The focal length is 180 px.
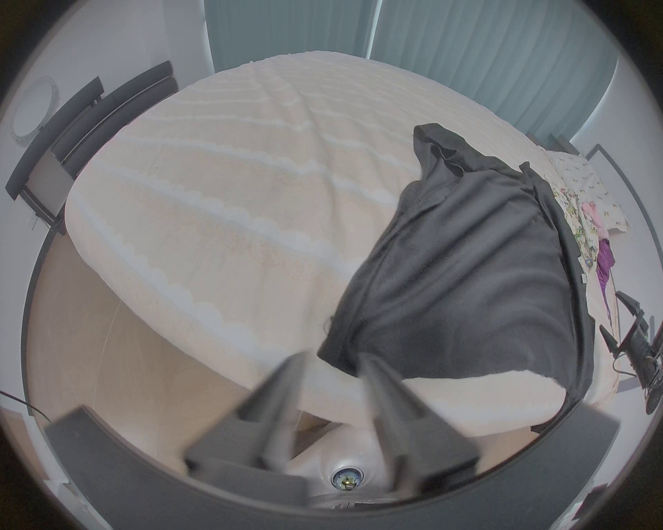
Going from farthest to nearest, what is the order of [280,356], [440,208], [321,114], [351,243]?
[321,114], [440,208], [351,243], [280,356]

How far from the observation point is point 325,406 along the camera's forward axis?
8.9 cm

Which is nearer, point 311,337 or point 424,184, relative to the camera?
point 311,337

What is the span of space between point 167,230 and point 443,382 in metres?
0.249

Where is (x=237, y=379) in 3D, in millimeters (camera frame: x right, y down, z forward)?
(-58, 72, 92)

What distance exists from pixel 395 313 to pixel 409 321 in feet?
0.038

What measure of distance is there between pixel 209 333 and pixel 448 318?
16.5 centimetres

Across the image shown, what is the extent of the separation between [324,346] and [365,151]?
0.204 m

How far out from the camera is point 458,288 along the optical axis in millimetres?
124

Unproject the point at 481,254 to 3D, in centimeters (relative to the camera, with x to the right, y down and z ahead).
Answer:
(14.3, -0.9, 13.9)

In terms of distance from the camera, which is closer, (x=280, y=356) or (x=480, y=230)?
(x=280, y=356)

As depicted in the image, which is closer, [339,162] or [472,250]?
[472,250]

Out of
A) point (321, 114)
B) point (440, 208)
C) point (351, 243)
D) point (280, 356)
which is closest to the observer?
point (280, 356)

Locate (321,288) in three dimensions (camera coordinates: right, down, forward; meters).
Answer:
(-0.006, 0.016, 0.117)

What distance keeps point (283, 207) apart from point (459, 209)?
0.175 metres

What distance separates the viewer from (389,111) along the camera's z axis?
0.837 ft

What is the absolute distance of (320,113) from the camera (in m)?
0.220

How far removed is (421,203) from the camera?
155 mm

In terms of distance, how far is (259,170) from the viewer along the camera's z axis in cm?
15.8

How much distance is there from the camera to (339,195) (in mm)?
152

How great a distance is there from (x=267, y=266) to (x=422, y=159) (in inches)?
8.78

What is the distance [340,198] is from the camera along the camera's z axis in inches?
5.94

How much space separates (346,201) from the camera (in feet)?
0.492
